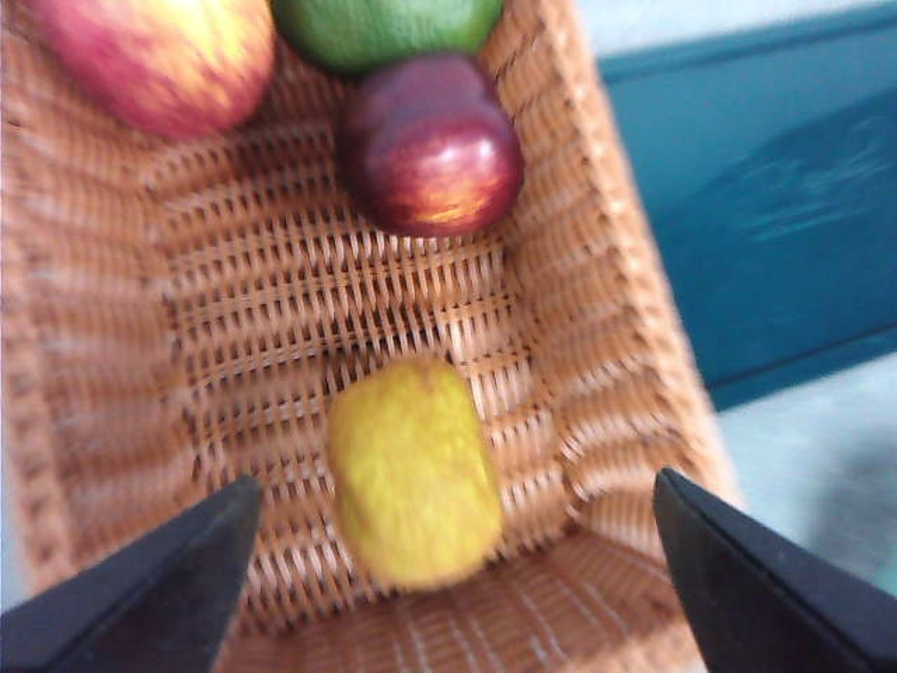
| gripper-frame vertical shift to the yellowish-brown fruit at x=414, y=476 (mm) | down: 33 |
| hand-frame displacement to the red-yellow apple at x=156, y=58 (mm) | left: 93, then up: 82, then forward: 106 |
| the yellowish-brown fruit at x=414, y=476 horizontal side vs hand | left |
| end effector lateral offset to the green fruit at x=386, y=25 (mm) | left: 26 |
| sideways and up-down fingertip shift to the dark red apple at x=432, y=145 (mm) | left: 10, then up: 57 |
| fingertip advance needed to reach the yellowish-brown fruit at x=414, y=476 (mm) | 56 |
